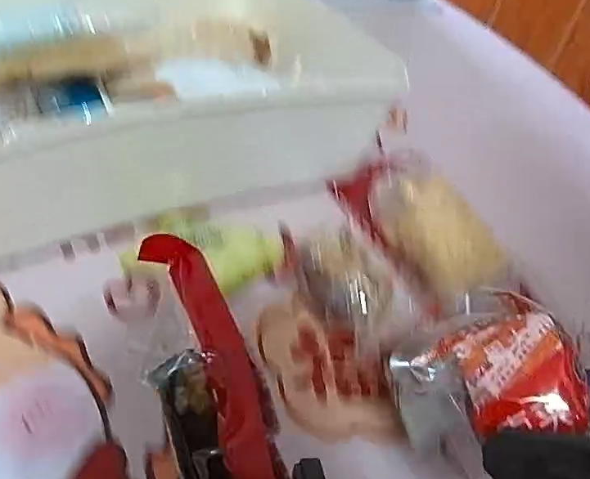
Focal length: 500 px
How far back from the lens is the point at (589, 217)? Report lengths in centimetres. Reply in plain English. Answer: Looking through the camera, the point at (589, 217) is about 42.6 cm away.
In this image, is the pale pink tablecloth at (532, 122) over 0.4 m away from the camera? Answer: Yes
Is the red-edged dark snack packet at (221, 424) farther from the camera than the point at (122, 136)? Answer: No
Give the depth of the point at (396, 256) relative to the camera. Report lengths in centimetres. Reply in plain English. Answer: The point at (396, 256) lies at roughly 31.2 cm from the camera.
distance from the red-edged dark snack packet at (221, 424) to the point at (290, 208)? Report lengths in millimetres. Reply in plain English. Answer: The 3D distance between the red-edged dark snack packet at (221, 424) and the point at (290, 208) comes to 253 mm.
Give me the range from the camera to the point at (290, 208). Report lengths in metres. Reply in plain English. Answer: From the viewpoint of this photo, the point at (290, 208) is 0.323 m away.
